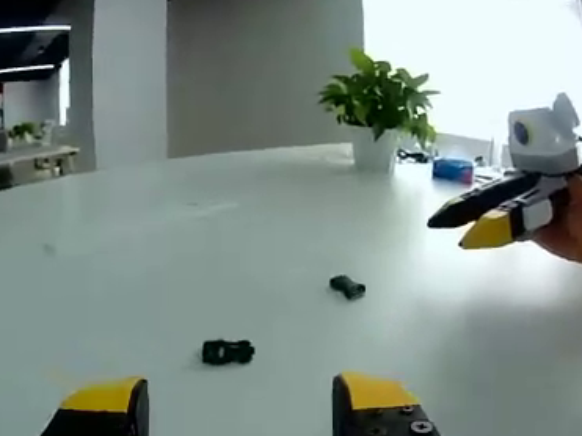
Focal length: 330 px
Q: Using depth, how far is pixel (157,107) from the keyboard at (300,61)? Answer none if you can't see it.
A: none
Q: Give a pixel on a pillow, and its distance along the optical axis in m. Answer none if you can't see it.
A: none
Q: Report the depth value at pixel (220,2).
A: Approx. 2.80 m
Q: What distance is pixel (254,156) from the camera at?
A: Approx. 1.18 m
